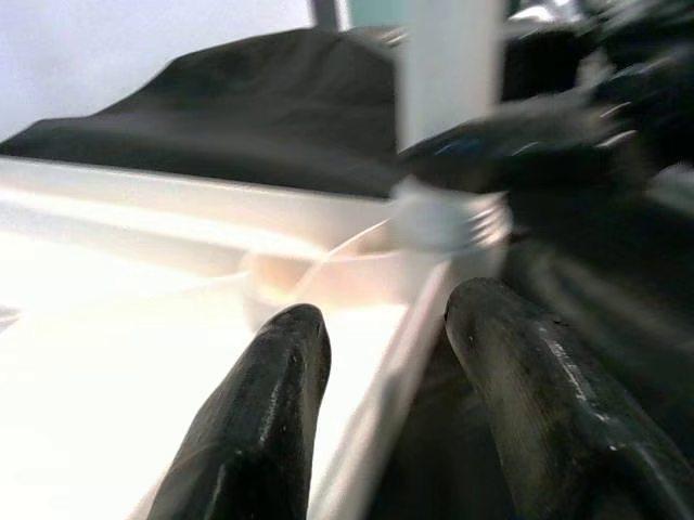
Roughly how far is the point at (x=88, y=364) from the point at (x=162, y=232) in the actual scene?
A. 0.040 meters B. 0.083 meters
B
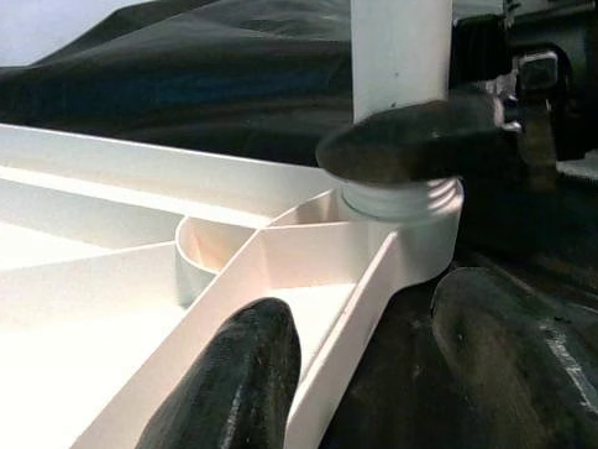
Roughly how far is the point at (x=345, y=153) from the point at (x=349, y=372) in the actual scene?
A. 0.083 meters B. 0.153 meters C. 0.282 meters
A
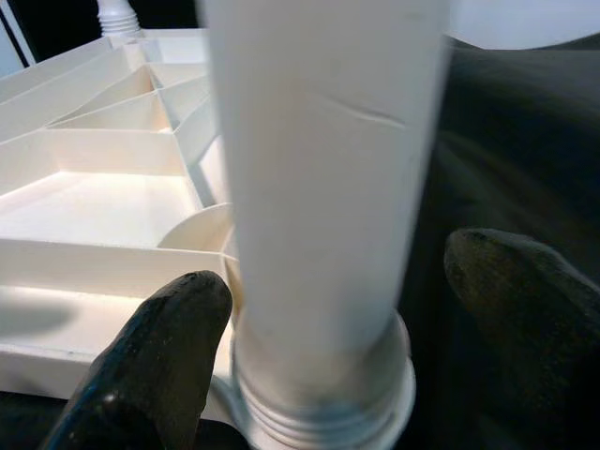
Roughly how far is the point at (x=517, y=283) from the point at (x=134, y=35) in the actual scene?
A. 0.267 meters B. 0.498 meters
B
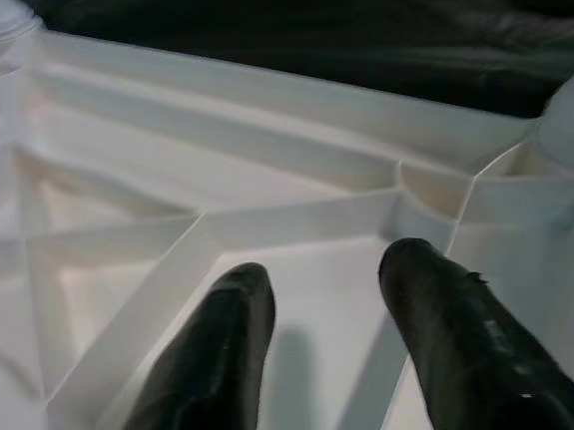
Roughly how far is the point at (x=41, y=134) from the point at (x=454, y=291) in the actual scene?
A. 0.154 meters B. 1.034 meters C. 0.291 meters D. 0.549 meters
C
